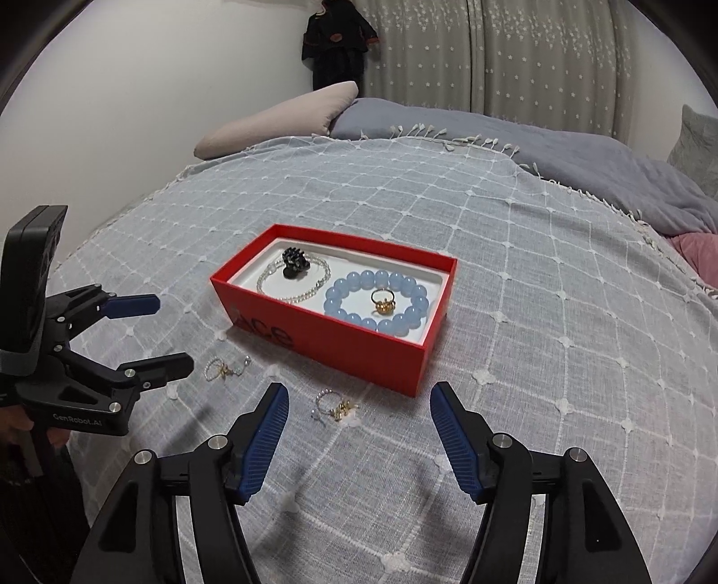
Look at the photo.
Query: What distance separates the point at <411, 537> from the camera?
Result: ~11.6 cm.
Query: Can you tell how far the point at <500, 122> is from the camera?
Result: ~80.7 cm.
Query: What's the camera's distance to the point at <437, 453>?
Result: ~15.3 cm.
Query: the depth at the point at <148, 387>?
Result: ~12.5 cm.
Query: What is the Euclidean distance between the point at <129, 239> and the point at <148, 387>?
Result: ~54.0 cm.
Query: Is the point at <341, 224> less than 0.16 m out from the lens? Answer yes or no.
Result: No.
